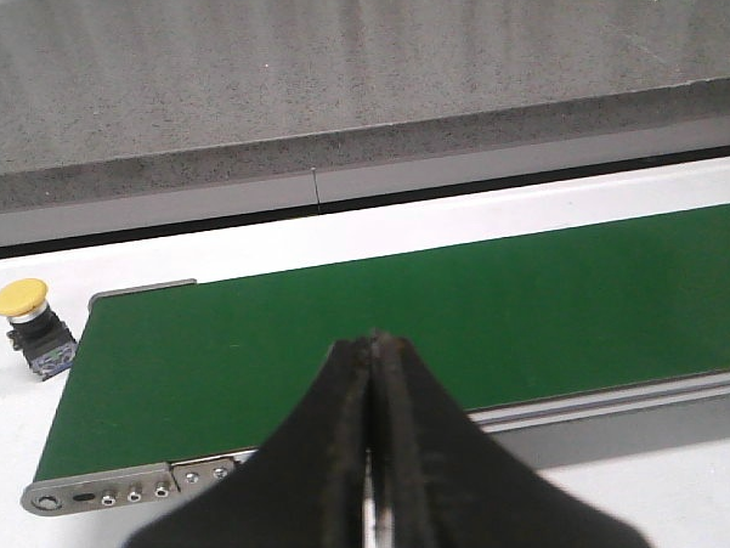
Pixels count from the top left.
Of pixel (728, 75) and pixel (480, 256), the one with the larger depth is pixel (728, 75).
From where the picture was taken, the white table at (1, 452) is about 43.1 cm away.
From where the picture was taken, pixel (262, 164) is about 57.7 cm away.
Along the camera's viewing axis, pixel (384, 490) is 9.4 cm out.
The estimated depth of pixel (706, 137) from the camera is 62.5 cm.
Of pixel (686, 535) and pixel (28, 472), the one sitting further away is pixel (28, 472).
